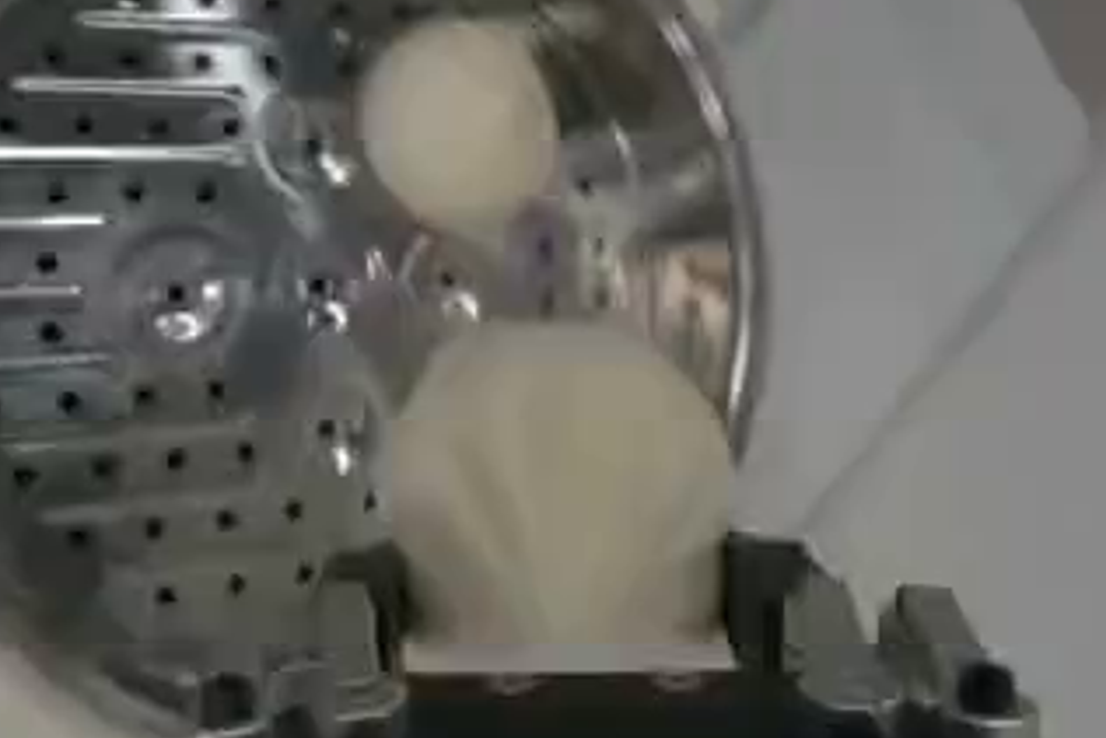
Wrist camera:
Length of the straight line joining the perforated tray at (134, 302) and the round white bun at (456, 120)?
129 mm
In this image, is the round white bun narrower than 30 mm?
no
